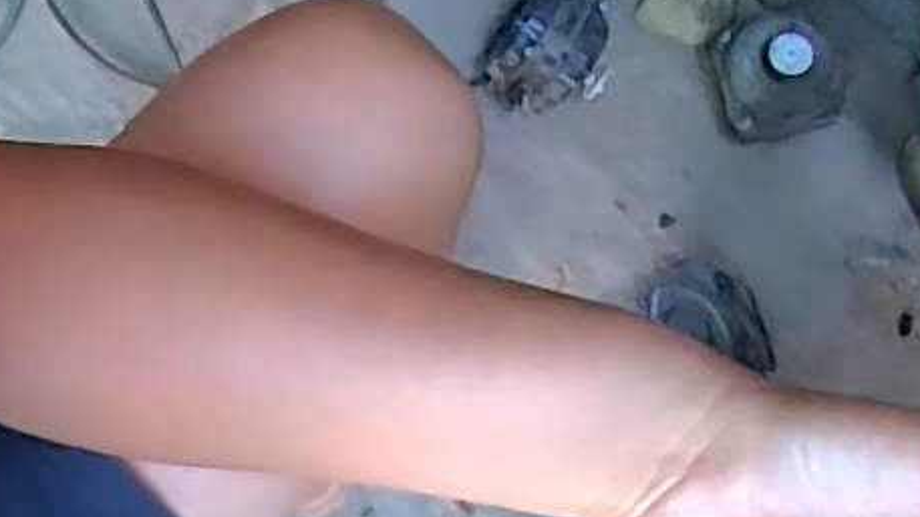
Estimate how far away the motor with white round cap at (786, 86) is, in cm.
87.3
